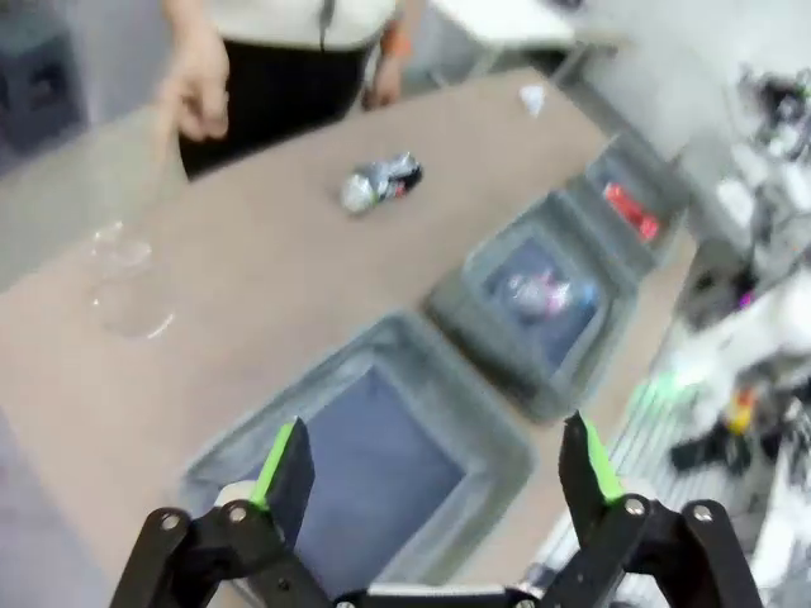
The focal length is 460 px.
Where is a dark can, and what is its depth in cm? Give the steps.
Location: (379, 183)
Edge pixels: (372, 164), (387, 199)
Size in pixels = sqrt((387 - 372)^2 + (199 - 164)^2) = 38 px
Actual size: about 5.1 cm
Distance from the camera = focal length * actual size / size in pixels = 460 * 5.1 / 38 = 61.7 cm
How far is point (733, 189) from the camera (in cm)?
152.6
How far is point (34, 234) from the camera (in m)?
1.17
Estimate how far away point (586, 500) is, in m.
0.11
